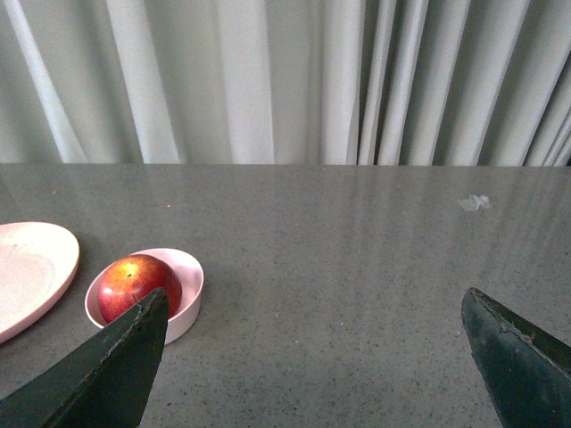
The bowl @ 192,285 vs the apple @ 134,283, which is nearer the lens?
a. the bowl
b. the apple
b
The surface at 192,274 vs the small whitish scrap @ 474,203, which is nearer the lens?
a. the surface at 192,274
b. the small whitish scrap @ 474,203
a
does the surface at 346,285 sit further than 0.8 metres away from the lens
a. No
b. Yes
a
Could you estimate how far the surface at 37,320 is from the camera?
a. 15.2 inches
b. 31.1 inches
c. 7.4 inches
a
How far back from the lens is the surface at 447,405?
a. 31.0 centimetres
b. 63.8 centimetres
a
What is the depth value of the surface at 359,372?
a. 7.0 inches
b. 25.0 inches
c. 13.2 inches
c
